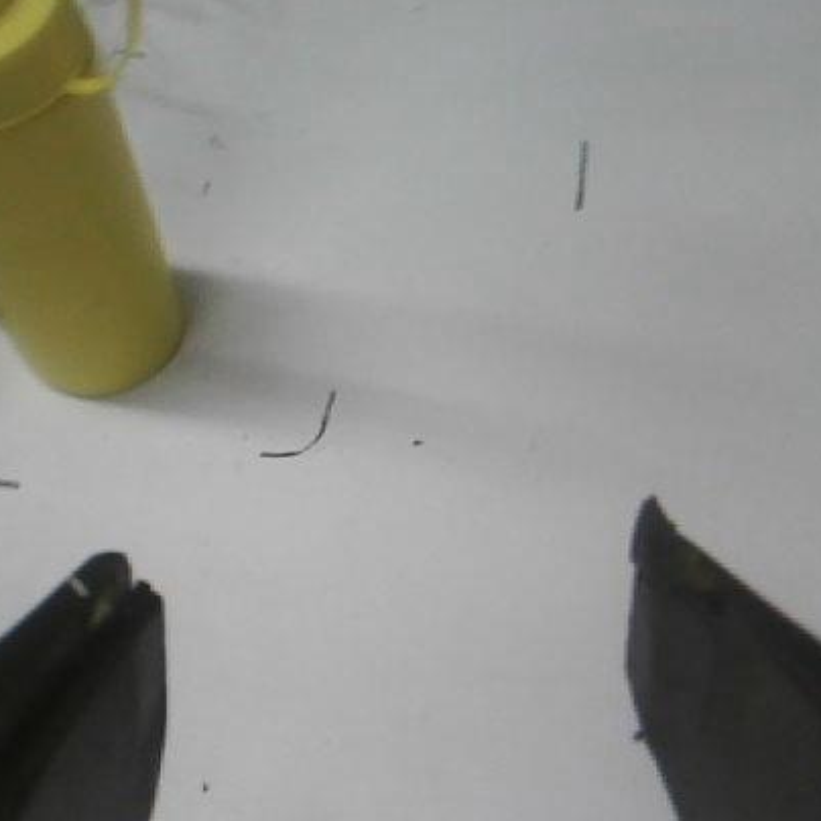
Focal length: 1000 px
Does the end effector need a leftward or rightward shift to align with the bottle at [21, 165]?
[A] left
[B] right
[A]
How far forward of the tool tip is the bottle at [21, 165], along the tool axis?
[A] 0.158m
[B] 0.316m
[A]
